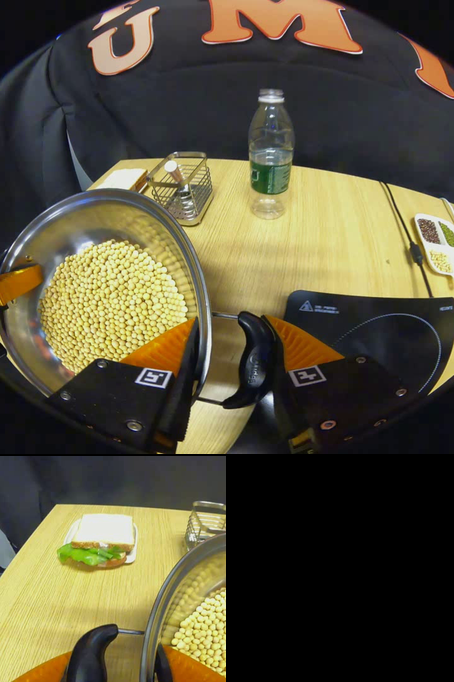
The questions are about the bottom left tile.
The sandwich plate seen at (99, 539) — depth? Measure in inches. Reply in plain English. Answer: 10 inches.
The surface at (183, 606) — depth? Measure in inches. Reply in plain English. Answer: 7 inches.
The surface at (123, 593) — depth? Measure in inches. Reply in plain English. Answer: 10 inches.
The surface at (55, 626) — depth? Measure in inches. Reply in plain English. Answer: 9 inches.
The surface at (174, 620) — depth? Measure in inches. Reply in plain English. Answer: 7 inches.
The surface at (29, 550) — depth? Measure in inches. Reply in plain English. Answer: 13 inches.
